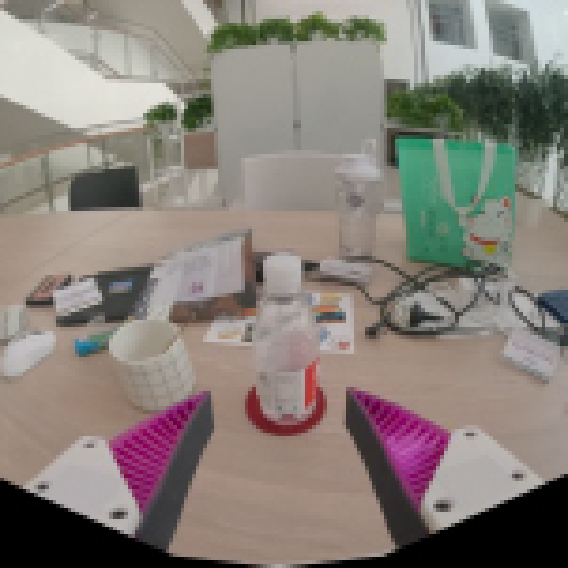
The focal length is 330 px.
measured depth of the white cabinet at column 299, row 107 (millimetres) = 2472
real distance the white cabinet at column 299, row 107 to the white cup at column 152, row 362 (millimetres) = 2687
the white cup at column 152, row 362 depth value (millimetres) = 294
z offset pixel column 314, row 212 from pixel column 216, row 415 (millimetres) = 600
